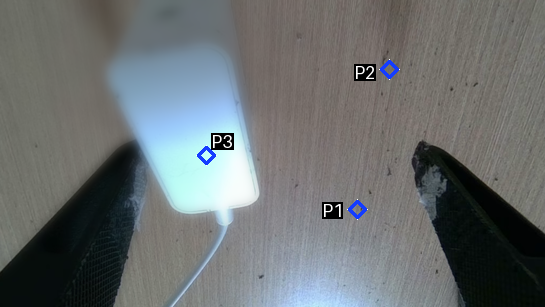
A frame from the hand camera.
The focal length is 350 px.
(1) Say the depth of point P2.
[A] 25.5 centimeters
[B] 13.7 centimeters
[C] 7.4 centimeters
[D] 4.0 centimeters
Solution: [B]
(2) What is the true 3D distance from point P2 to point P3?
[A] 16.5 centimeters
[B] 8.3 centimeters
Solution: [B]
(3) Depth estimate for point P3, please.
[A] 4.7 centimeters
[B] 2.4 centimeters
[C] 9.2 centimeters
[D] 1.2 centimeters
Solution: [C]
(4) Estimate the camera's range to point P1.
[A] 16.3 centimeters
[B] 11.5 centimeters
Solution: [A]
